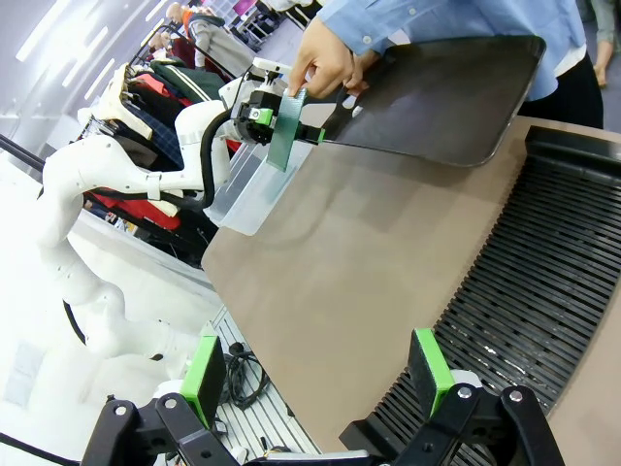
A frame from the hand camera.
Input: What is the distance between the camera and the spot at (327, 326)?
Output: 0.566 m
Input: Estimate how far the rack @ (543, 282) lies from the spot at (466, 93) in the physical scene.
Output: 0.274 m
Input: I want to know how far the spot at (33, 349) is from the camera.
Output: 1.363 m
